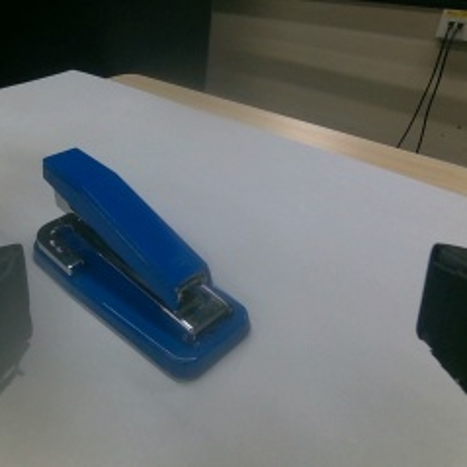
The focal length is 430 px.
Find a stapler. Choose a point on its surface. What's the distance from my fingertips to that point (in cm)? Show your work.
Where the fingertips would meet: at (218, 256), depth ≈ 11.2 cm
Stapler: at (108, 249), depth ≈ 22.1 cm
Ahead = object depth - fingertip depth = 22.1 - 11.2 = 10.9 cm
Right of the fingertips ≈ -4.9 cm
Down from the fingertips ≈ 0.2 cm
Total distance = sqrt(ahead^2 + right^2 + down^2) = sqrt(10.9^2 + (-4.9)^2 + 0.2^2) = 12.0 cm
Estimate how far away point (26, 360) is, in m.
0.194
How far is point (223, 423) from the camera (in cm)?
16.8
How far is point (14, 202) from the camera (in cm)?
30.6
